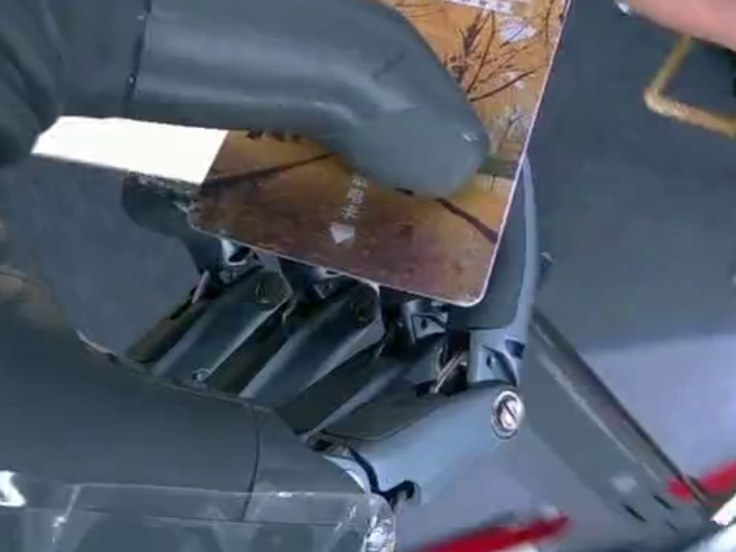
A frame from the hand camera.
Operator: Which is farther away in this picture, the spot at pixel x=599, y=72 or the spot at pixel x=686, y=170?
Robot: spot at pixel x=686, y=170
Operator: How far does the spot at pixel x=725, y=89 lie from the point of view of this shot? Use centimetres. No need to be exact.
Robot: 205
Operator: How much distance separates the camera from the spot at pixel x=119, y=300? Use centimetres. No need to be exact.
Robot: 150
Operator: the depth at the spot at pixel x=103, y=297? Use centimetres. No need to be exact.
Robot: 147
Operator: How far away from the viewer does the spot at pixel x=119, y=340 sit? Use centimetres. No need to be exact.
Robot: 157
Operator: Depth of the spot at pixel x=682, y=144 from the viewer? Use centimetres. No need to be exact.
Robot: 210
